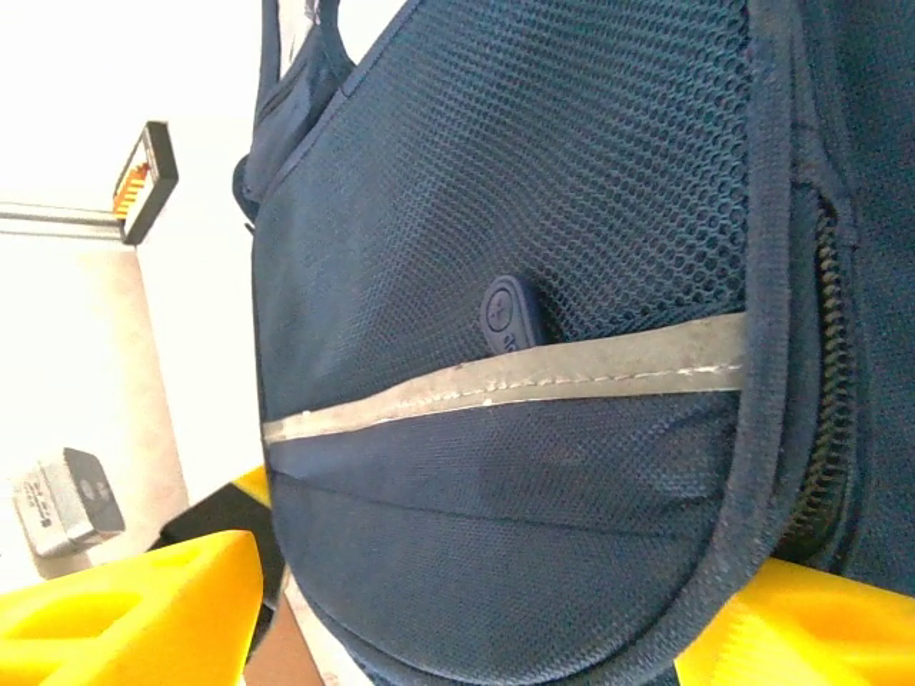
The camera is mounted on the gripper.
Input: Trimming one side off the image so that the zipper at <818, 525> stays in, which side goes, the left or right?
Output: Left
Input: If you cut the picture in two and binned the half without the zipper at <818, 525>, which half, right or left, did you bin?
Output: Left
